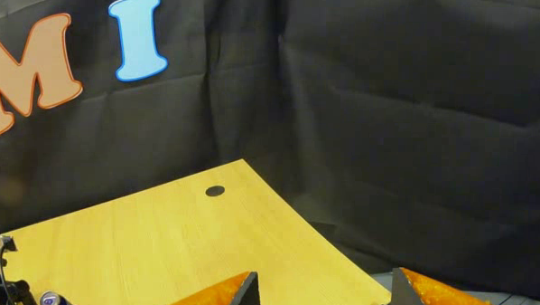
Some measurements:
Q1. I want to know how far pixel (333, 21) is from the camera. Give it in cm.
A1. 86.6 cm

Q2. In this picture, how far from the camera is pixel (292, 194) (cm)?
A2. 135.5 cm

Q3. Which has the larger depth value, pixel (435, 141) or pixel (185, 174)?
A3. pixel (185, 174)

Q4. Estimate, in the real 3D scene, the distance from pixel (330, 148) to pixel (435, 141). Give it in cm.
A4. 41.7 cm

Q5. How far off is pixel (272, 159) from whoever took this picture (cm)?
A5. 125.0 cm

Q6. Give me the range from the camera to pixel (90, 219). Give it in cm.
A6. 78.1 cm

